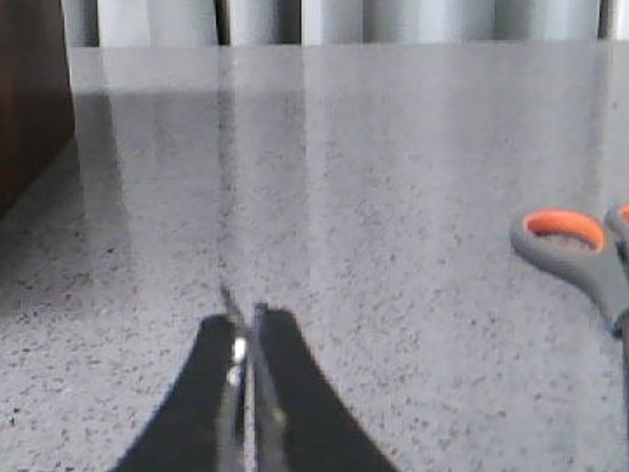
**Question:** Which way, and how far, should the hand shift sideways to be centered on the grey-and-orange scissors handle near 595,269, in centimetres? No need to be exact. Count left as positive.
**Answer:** -14

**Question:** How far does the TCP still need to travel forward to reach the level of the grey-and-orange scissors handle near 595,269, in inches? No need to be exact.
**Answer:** 8

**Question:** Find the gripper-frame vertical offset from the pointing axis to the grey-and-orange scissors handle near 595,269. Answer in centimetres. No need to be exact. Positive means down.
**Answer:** 9

